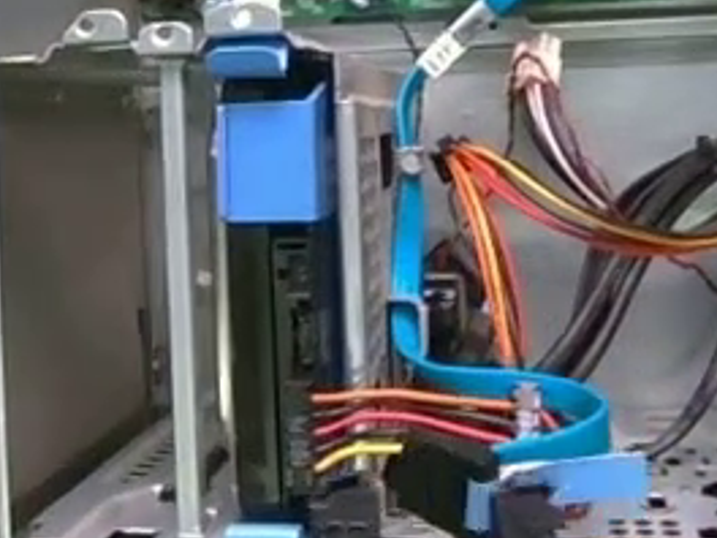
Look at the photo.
Where along the depth axis is the grey metal cage near [702, 512], counting from the camera?

Approximately 314mm.

The disk near [286, 362] vs the spot at pixel [688, 80]: is the first one farther from the camera? (yes/no)

No.

Which is nearest the camera out of the spot at pixel [215, 251] and the spot at pixel [441, 88]?

The spot at pixel [215, 251].

The spot at pixel [579, 142] is how far from the camera?

Approximately 366mm.

Verify: the spot at pixel [294, 365] has smaller depth from the camera than the spot at pixel [441, 120]. (yes/no)

Yes.

Tell me how far it is between the disk near [286, 362] and the spot at pixel [373, 343].

Approximately 28mm.

